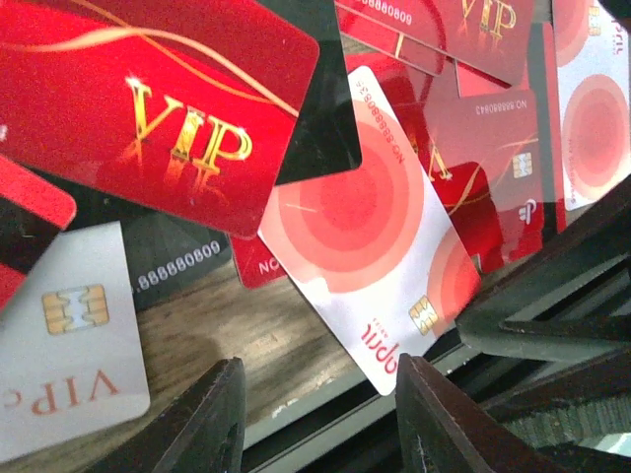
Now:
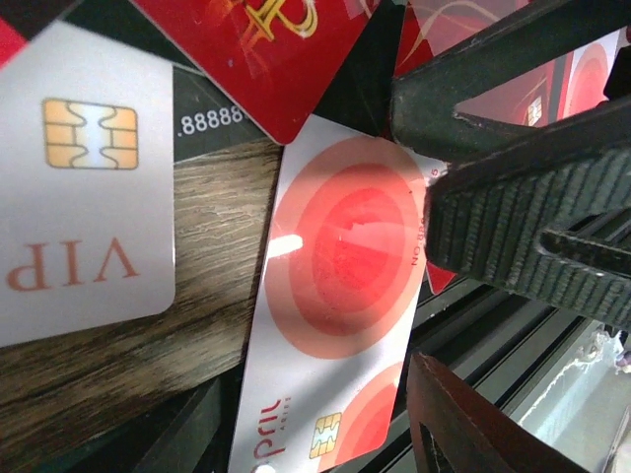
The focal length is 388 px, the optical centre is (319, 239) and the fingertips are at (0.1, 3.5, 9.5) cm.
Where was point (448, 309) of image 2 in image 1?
[468, 364]
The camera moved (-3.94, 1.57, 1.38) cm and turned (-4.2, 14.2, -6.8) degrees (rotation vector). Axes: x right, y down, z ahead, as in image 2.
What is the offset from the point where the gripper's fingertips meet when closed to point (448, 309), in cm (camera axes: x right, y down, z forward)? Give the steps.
Match in image 1: (468, 364)
Lens distortion: small
Corrected for the turn = (468, 364) rotated by (4.2, -14.2, 6.8) degrees = (351, 337)
Parallax in x = 351 - 448 = -97 px
Pixels from centre = 351 - 319 = 32 px
Depth = (focal length * move right - pixels from centre * move ahead) / parallax = (388 * (-3.94) - 32 * 1.38) / (-97) = (-1528.72 - 44.16) / (-97) = -1572.88 / (-97) = 16.2 cm
Right of the camera = (x - centre x) * depth / focal length = (448 - 319) * 16.2 / 388 = 5.4 cm
Down from the camera = (y - centre y) * depth / focal length = (309 - 239) * 16.2 / 388 = 2.9 cm
Offset = (right, down, depth) - fingertips = (5.4, 2.9, 16.2) - (0.1, 3.5, 9.5) = (5.3, -0.6, 6.7) cm
Is that point where the fingertips would close? no
